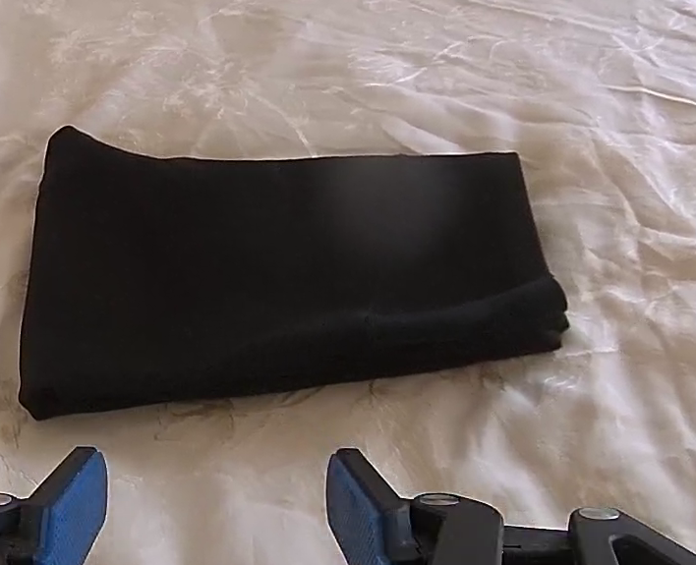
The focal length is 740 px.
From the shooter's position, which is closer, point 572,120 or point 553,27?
point 572,120

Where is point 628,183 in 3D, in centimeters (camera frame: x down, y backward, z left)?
(-7.0, -48.7, -20.3)

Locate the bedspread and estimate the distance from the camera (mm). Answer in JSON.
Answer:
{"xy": [568, 56], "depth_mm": 582}

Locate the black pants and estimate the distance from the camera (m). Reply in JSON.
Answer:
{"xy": [283, 282], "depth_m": 0.415}

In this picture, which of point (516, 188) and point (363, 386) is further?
point (516, 188)

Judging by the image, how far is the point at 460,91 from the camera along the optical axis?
54.0 cm

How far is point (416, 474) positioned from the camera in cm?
35.7

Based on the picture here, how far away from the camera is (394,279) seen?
0.418 meters

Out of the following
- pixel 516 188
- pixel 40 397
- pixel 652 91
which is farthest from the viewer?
pixel 652 91

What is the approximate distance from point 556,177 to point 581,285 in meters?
0.090

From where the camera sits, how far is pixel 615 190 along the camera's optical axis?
48.2 cm

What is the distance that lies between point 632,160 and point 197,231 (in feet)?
1.043

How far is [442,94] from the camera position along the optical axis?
53.5 centimetres

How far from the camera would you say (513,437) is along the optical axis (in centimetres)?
37.2

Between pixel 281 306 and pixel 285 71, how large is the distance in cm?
22.9

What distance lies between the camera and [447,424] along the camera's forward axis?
376 millimetres

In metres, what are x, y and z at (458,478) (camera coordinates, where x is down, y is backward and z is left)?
(0.099, -0.356, -0.058)

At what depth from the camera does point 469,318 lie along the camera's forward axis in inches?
15.73

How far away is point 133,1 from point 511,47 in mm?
343
